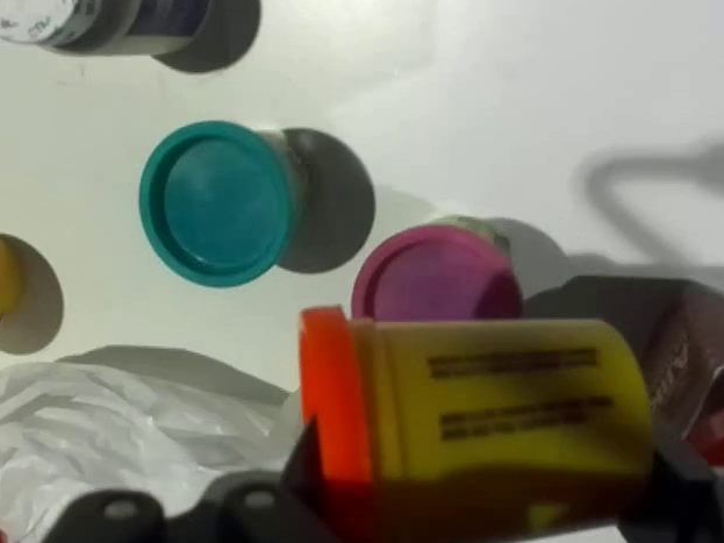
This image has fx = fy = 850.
the pink-lidded jar at (436, 272) depth from viewpoint - 25.5cm
point (355, 462) z-depth - 13.6cm
camera range to the orange-red lid at (339, 423) - 13.9cm
point (539, 251) observed depth - 29.7cm
point (415, 534) distance from viewpoint - 13.9cm
point (615, 179) depth estimate - 28.5cm
which nearer point (194, 99) or point (394, 292) - point (394, 292)
